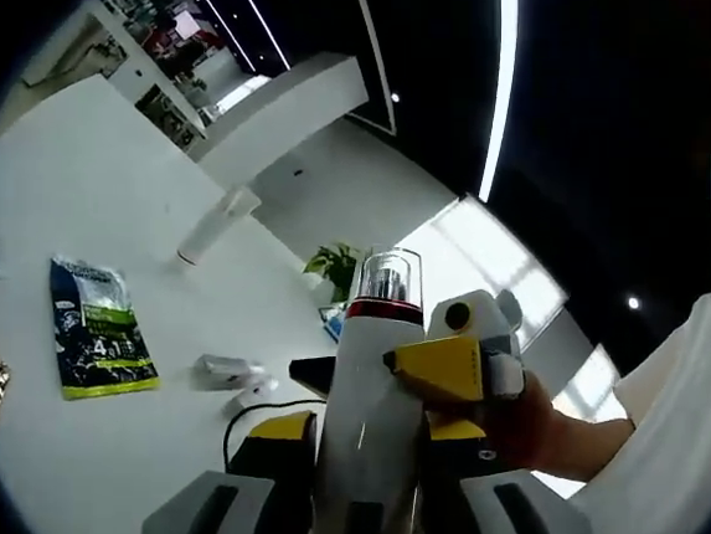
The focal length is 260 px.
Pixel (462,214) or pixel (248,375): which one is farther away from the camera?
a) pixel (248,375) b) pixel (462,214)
b)
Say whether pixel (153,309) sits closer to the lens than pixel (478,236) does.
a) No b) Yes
b)
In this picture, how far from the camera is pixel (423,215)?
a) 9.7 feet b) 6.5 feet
a)
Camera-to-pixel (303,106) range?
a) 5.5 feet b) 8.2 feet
b)
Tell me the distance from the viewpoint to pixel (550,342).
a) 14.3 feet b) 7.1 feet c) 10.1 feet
b)
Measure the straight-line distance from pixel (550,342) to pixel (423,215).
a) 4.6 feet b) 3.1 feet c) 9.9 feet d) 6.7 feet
d)
